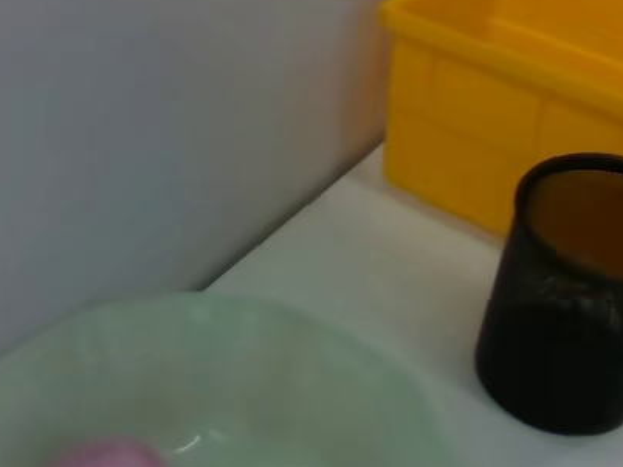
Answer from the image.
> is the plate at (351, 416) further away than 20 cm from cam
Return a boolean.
true
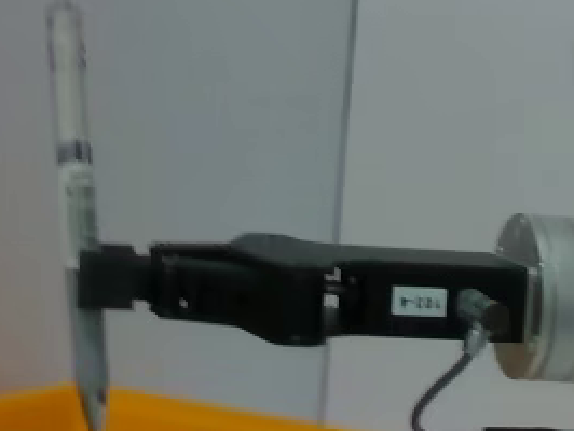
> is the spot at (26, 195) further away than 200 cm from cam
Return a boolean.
false
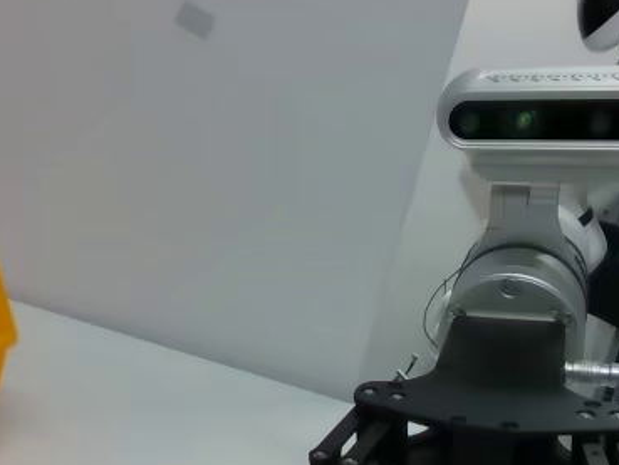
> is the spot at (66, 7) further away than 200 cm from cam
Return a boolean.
false
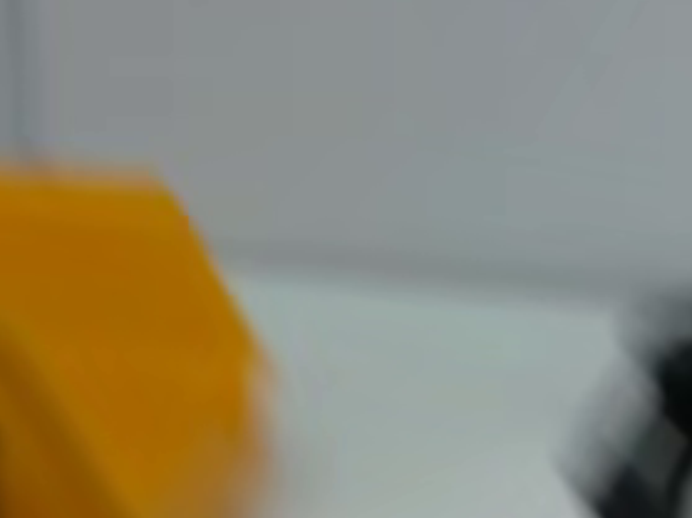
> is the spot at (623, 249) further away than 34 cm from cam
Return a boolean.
true
